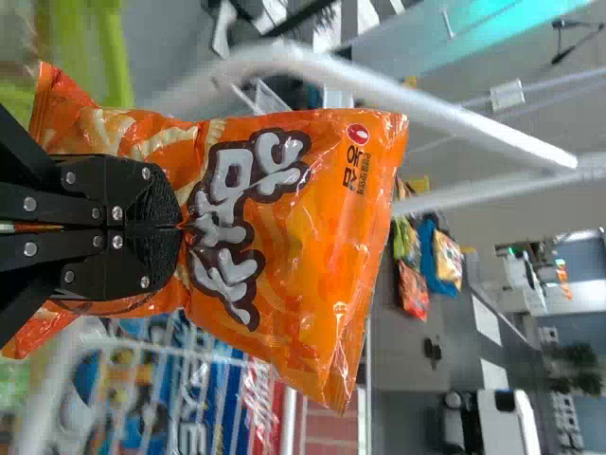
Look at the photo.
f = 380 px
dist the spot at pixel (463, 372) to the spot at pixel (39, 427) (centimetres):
478.6
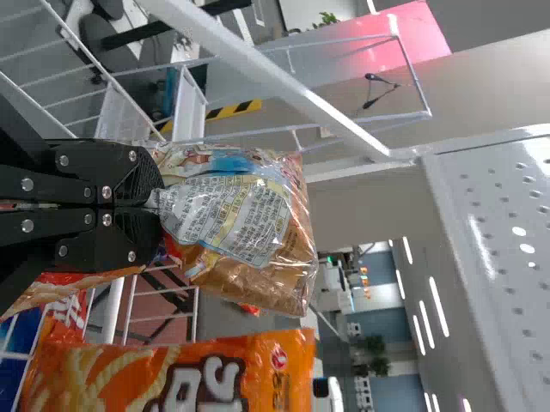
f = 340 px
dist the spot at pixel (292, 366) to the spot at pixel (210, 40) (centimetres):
24.8
